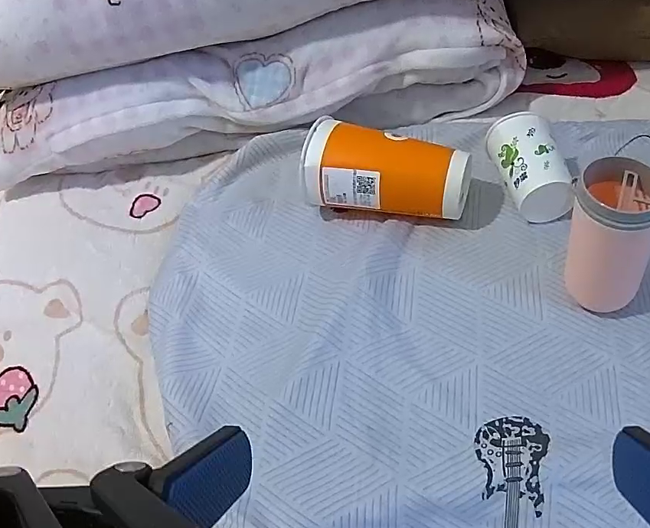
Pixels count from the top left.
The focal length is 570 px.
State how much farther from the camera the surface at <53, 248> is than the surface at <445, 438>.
23.0 centimetres
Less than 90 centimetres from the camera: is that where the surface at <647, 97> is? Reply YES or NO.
YES
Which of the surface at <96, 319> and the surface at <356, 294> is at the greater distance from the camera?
the surface at <96, 319>
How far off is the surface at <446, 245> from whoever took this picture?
47.7 centimetres
